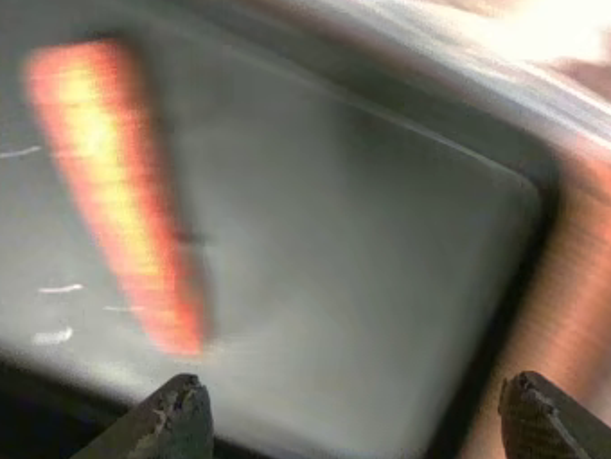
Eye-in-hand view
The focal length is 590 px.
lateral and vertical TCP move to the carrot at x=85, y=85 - 97 mm to the left / 15 mm up
